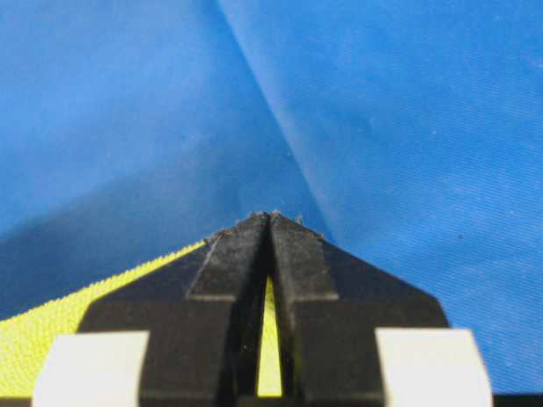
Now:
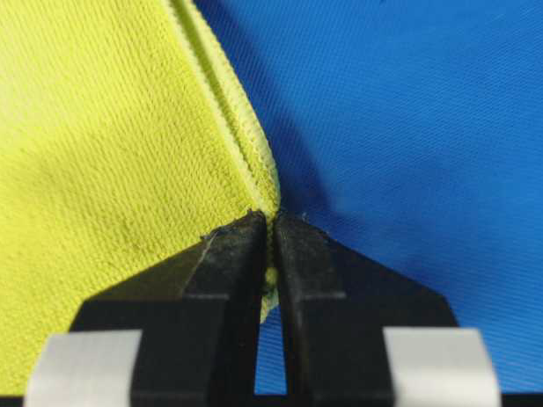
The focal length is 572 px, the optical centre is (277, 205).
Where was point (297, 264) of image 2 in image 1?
on the gripper
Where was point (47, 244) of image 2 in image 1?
out of view
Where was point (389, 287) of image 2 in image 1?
on the gripper
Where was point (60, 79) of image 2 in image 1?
hidden
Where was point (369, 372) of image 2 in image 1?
on the gripper
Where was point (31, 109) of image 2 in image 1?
hidden
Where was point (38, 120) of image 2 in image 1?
hidden
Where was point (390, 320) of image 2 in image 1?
on the gripper
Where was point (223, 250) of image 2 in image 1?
on the gripper
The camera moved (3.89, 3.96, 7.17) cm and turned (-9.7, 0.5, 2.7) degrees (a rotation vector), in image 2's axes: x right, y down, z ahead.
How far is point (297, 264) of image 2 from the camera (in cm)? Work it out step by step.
Same point in image 1: it moves with the camera, so can't triangulate
Estimated depth ≈ 10.6 cm
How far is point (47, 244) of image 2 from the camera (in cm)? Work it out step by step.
Same point in image 1: out of view, so can't triangulate
Estimated depth ≈ 16.4 cm
